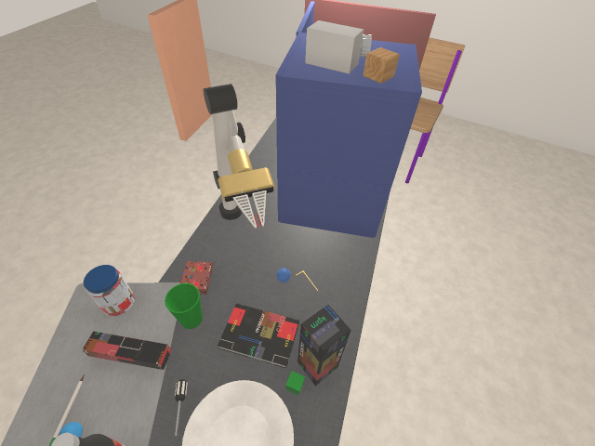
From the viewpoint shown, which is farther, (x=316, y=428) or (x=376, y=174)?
(x=376, y=174)

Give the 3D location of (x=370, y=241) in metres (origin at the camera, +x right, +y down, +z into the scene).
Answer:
(0.229, 0.057, 1.042)

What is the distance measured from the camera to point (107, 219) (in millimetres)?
2141

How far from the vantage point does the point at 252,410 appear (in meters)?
0.710

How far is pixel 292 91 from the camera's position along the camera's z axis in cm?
74.9

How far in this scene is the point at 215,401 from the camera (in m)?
0.710

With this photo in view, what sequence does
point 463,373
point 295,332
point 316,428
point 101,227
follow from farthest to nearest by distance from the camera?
point 101,227
point 463,373
point 295,332
point 316,428

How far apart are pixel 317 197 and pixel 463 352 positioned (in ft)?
4.049

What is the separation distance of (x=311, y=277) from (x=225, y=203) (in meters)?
0.358

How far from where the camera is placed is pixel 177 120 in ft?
8.585

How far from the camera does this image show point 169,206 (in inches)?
88.12

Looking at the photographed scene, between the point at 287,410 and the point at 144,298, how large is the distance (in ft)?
1.534

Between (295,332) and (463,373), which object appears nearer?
(295,332)

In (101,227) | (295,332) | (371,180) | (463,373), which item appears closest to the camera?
(295,332)

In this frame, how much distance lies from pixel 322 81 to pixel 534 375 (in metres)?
1.708

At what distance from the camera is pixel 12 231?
204.9 centimetres

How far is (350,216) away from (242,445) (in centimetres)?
63.4

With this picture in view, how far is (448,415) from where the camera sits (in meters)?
1.445

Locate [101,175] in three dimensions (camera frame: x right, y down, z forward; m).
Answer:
(-1.430, -0.350, 2.431)

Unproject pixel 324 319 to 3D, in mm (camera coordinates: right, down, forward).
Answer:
(53, 186, 642)

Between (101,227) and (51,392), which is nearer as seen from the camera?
(51,392)

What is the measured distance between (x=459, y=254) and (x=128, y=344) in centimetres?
189.3

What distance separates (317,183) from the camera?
3.055 feet
